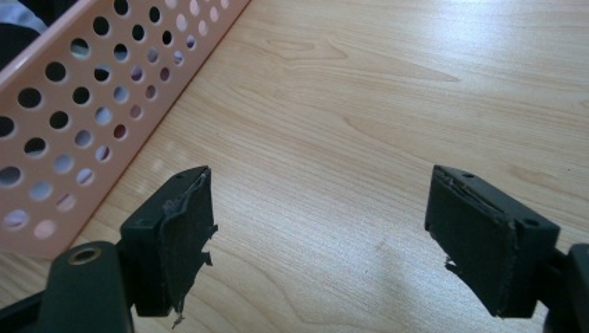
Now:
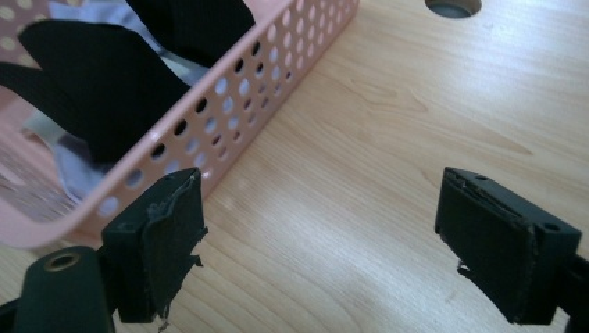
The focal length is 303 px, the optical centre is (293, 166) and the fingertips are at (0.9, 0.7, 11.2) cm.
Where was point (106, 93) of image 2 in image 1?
out of view
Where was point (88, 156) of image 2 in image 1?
out of view
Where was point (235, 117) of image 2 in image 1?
[121, 89]
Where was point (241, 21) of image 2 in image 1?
out of view
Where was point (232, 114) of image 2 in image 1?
[115, 86]
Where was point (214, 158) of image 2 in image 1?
[108, 137]
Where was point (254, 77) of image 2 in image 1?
[134, 41]
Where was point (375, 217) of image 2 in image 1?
[296, 173]
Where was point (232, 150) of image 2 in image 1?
[134, 128]
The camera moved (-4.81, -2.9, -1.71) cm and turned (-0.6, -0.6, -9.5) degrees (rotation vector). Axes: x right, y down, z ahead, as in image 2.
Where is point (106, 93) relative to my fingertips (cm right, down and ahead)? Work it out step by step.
Same point in image 1: out of view, so can't triangulate
Estimated depth ~ 18.6 cm
Right of the camera = (x - centre x) * depth / focal length = (106 - 293) * 18.6 / 303 = -11.5 cm
Down from the camera = (y - centre y) * depth / focal length = (93 - 166) * 18.6 / 303 = -4.5 cm
Offset = (right, down, depth) - fingertips = (-11.5, -4.5, 18.6) - (0.9, 0.7, 11.2) = (-12.4, -5.2, 7.4) cm
Would closing now pinch that exact spot? no
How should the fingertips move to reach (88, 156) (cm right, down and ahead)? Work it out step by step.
Same point in image 1: out of view, so can't triangulate
Estimated depth ~ 19.7 cm
Right of the camera ~ -13.5 cm
Down from the camera ~ -0.7 cm
Offset = (right, down, depth) - fingertips = (-13.5, -0.7, 19.7) - (0.9, 0.7, 11.2) = (-14.4, -1.4, 8.5) cm
Would closing now pinch that exact spot? no
